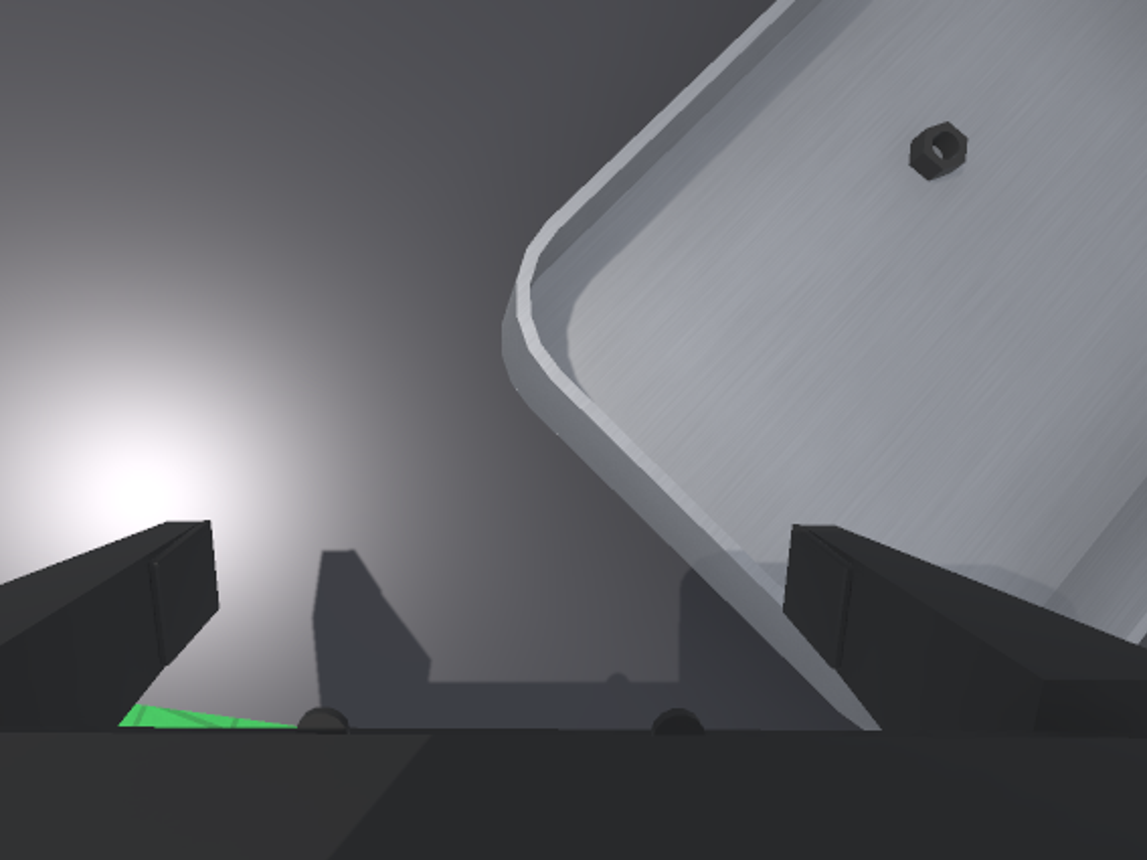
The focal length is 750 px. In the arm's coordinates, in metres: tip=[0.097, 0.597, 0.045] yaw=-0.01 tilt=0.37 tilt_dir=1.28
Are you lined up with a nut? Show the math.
Nut: pixel (947, 146)
Where the gripper would land: (479, 564)
Gap right in the picture ≈ 0.134 m
Gap up in the picture ≈ 0.120 m
Picture right, in the arm's axes = (cos(yaw), sin(yaw)) = (cos(-0.01), sin(-0.01)) = (1.000, -0.010)
Picture up, in the arm's axes = (-sin(yaw), cos(yaw)) = (0.010, 1.000)
Move = gap right × picture right + gap up × picture up = 0.134 × (1.000, -0.010) + 0.120 × (0.010, 1.000) = (0.135, 0.119) m
Target = tip + move = (0.097, 0.597) + (0.135, 0.119) = (0.232, 0.716) m
Length of the move = √(0.135² + 0.119²) = 0.180 m
Lined up (within 0.02 m)? 0.180 ≥ 0.02, so no
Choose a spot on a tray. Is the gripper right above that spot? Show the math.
Tray: pixel (874, 306)
Where the gripper would land: (479, 564)
Gap right in the picture ≈ 0.111 m
Gap up in the picture ≈ 0.073 m
Picture right, in the arm's axes = (cos(yaw), sin(yaw)) = (cos(-0.01), sin(-0.01)) = (1.000, -0.010)
Picture up, in the arm's axes = (-sin(yaw), cos(yaw)) = (0.010, 1.000)
Move = gap right × picture right + gap up × picture up = 0.111 × (1.000, -0.010) + 0.073 × (0.010, 1.000) = (0.112, 0.072) m
Target = tip + move = (0.097, 0.597) + (0.112, 0.072) = (0.209, 0.669) m
Length of the move = √(0.112² + 0.072²) = 0.133 m
Lined up (within 0.02 m)? 0.133 ≥ 0.02, so no
